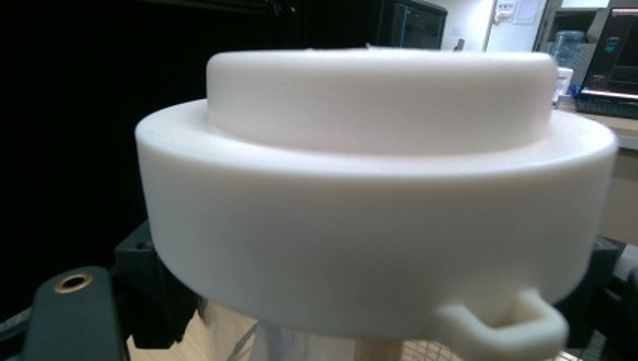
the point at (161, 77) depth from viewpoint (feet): 3.2
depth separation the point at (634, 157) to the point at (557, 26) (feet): 7.9
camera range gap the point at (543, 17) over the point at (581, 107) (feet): 7.1
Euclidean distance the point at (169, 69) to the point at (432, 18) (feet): 3.8
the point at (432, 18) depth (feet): 4.9
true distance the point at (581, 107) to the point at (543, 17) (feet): 9.6
